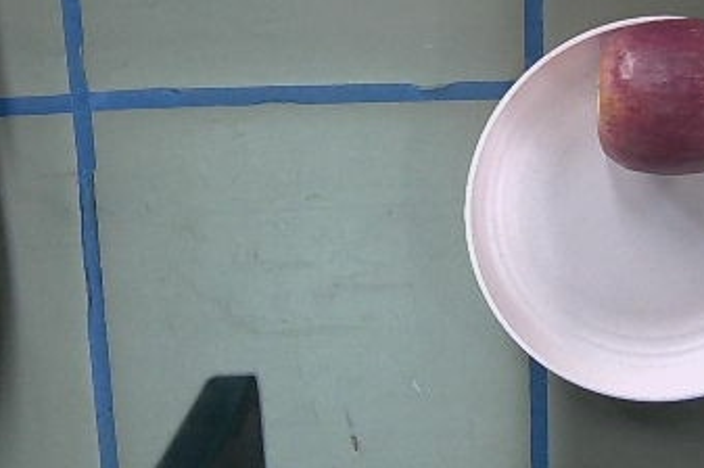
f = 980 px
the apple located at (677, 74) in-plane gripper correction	0.069 metres right, 0.020 metres up
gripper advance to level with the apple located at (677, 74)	0.288 metres
